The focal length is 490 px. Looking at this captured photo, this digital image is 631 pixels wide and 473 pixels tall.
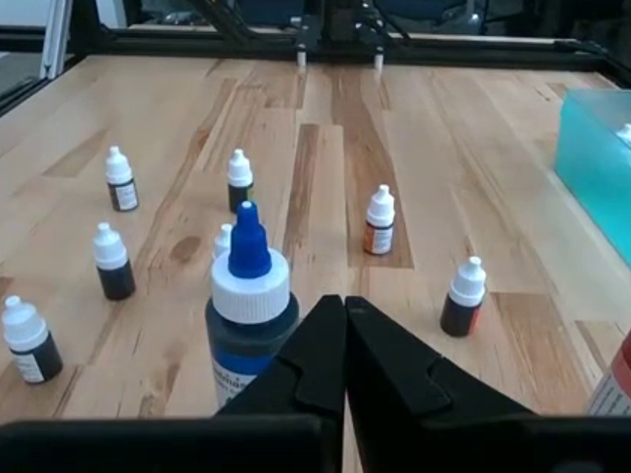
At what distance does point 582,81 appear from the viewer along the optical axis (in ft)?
2.172

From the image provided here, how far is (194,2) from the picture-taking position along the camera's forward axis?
681 millimetres

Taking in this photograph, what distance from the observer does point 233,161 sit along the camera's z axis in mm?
351

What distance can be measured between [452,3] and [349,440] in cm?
289.1

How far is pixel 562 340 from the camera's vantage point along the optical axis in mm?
278

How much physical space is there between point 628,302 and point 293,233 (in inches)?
8.62

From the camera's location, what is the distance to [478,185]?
0.421 metres

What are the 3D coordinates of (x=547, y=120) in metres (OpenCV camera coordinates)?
(0.256, -0.128, 0.543)

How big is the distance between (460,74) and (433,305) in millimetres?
477

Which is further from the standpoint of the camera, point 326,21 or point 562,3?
point 562,3

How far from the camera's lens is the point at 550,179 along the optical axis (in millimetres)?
432

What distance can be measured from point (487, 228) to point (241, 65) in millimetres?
452

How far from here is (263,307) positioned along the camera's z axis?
0.546 feet

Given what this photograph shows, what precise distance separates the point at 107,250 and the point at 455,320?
0.199 meters

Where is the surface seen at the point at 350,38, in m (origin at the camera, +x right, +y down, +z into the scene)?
(0.049, -0.279, 0.685)

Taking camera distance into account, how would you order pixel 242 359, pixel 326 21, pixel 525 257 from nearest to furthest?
pixel 242 359
pixel 525 257
pixel 326 21

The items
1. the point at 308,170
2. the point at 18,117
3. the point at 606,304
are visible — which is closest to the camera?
the point at 606,304

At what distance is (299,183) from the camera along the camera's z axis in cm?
41.0

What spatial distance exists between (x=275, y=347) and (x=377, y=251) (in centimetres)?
17.0

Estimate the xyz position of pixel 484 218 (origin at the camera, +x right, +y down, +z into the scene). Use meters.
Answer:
(0.130, -0.014, 0.379)

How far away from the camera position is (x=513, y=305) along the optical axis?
30.0cm

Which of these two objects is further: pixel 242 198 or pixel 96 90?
pixel 96 90

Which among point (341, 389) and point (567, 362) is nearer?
point (341, 389)
